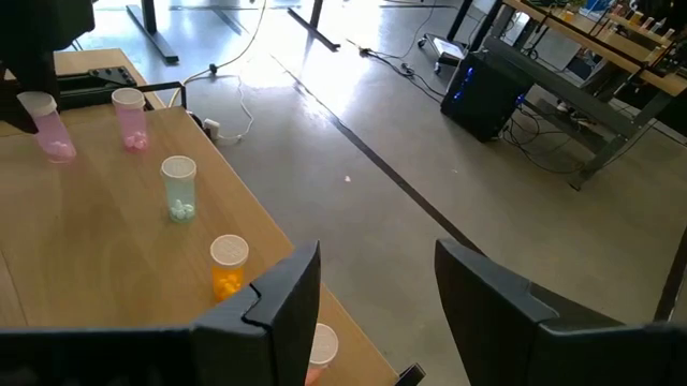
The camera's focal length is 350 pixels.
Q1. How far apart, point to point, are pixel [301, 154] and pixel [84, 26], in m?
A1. 1.66

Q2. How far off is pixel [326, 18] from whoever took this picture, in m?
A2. 3.37

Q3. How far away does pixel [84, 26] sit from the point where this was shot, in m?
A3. 0.30

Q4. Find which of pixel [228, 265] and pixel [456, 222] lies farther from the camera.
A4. pixel [456, 222]

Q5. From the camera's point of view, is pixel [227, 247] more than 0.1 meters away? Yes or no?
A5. yes

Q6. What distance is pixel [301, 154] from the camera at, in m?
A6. 1.96

